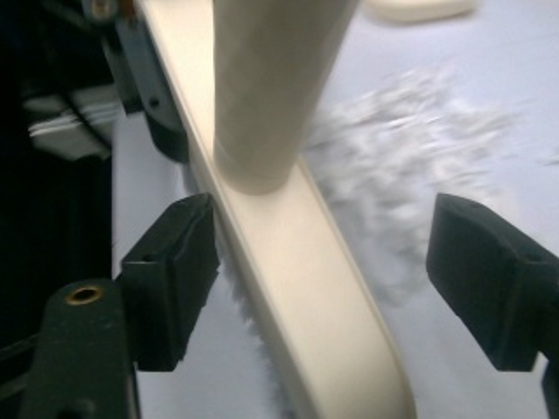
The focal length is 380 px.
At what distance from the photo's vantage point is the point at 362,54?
1.101ft

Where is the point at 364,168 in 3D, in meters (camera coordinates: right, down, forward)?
(0.056, -0.027, 0.250)

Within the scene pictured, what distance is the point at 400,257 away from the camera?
0.699 ft

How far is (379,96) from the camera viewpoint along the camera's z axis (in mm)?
295

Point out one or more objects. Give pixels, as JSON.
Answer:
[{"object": "brush", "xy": [290, 254]}]

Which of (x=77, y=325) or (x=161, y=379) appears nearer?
(x=77, y=325)

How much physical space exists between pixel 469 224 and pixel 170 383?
158 millimetres

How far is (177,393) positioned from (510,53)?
1.209 ft

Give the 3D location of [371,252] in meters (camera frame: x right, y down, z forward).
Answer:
(0.053, 0.025, 0.216)

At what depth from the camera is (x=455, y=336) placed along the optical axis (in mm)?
186

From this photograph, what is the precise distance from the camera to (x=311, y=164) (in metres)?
0.260

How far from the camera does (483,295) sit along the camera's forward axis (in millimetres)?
79

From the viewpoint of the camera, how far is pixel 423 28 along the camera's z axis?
0.356 metres

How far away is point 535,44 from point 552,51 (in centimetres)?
1.6

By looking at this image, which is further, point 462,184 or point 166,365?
point 462,184

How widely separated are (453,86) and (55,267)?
0.330 metres

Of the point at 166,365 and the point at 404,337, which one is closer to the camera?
the point at 166,365

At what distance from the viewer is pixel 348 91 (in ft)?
1.003
